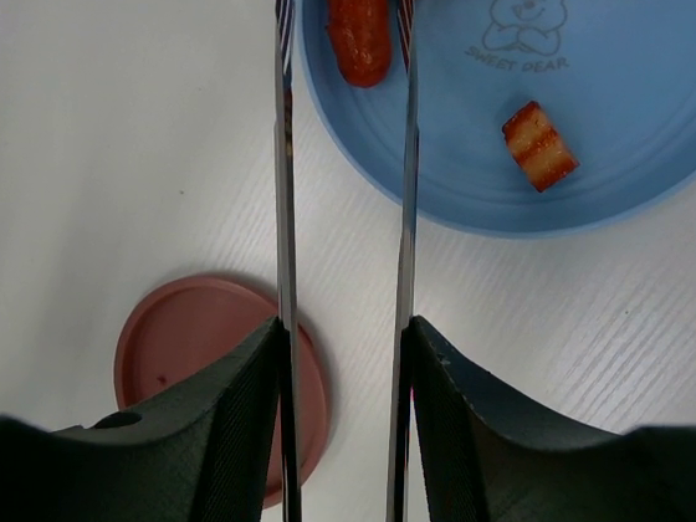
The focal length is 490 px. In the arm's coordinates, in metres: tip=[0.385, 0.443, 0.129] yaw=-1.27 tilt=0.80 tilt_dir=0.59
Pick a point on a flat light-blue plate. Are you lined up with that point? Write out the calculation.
Flat light-blue plate: at (655, 141)
Going straight down, the gripper lands at: (405, 274)
Gap right in the image ≈ 0.109 m
Gap up in the image ≈ 0.065 m
Image right, in the arm's axes = (cos(yaw), sin(yaw)) = (cos(-1.27), sin(-1.27)) = (0.296, -0.955)
Image up, in the arm's axes = (-sin(yaw), cos(yaw)) = (0.955, 0.296)
Move = gap right × image right + gap up × image up = 0.109 × (0.296, -0.955) + 0.065 × (0.955, 0.296) = (0.094, -0.085) m
Goal = tip + move = (0.385, 0.443) + (0.094, -0.085) = (0.479, 0.358) m
Length of the move = √(0.094² + (-0.085)²) = 0.127 m
Lined up (within 0.02 m)? 0.127 ≥ 0.02, so no
